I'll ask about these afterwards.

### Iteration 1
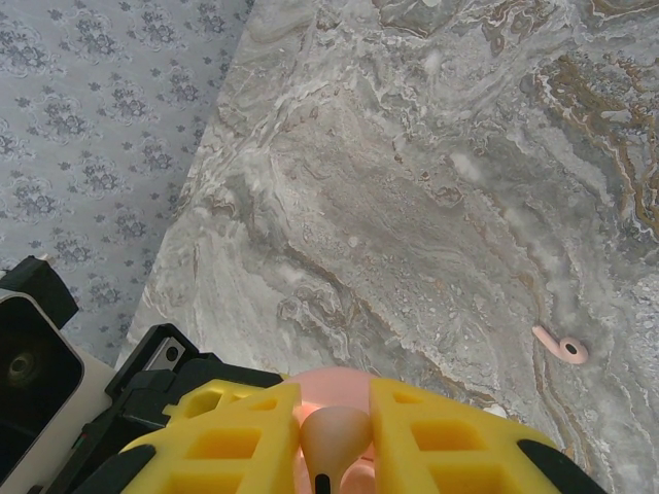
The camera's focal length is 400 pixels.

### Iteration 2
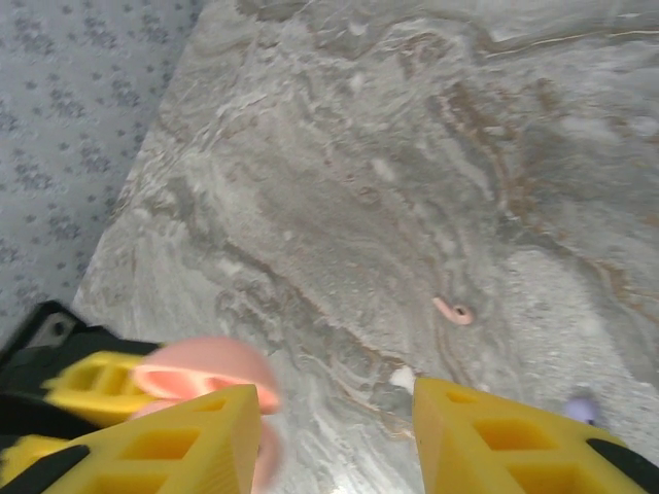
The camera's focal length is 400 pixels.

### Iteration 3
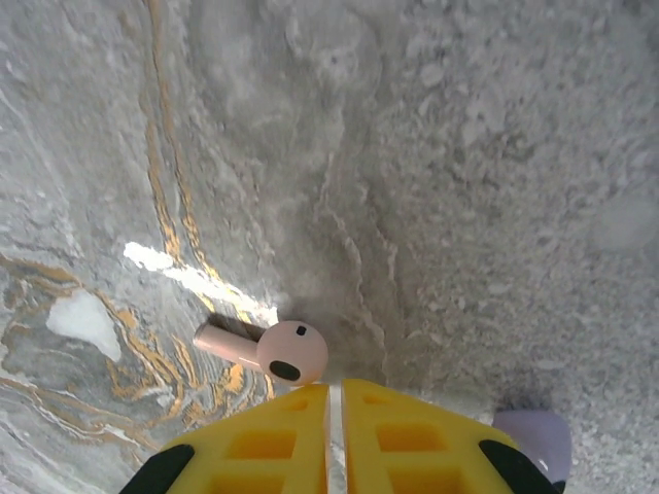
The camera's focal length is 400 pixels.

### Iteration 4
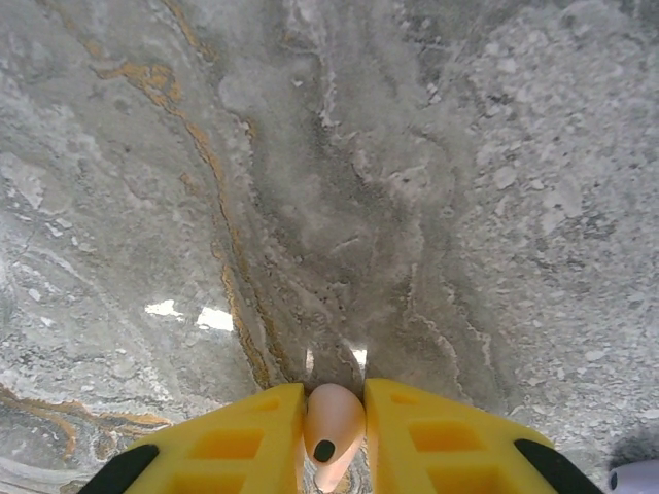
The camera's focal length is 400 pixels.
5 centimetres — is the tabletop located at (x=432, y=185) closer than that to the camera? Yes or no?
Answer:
no
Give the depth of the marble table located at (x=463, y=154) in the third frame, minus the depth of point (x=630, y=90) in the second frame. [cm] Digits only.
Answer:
-19
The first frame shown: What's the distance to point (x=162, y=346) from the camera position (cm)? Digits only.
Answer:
17
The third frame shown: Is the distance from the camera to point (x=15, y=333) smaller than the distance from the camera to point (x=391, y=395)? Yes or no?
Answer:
no
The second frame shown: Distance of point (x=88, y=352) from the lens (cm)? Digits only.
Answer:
15
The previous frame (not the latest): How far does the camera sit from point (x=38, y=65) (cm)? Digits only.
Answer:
8
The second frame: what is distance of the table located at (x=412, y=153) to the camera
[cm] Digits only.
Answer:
35
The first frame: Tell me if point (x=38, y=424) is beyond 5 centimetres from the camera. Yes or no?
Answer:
yes
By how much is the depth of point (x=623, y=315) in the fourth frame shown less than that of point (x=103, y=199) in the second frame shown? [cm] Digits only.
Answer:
57
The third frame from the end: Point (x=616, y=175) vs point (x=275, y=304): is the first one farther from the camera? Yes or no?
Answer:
no
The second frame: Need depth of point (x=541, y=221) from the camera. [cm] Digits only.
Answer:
28
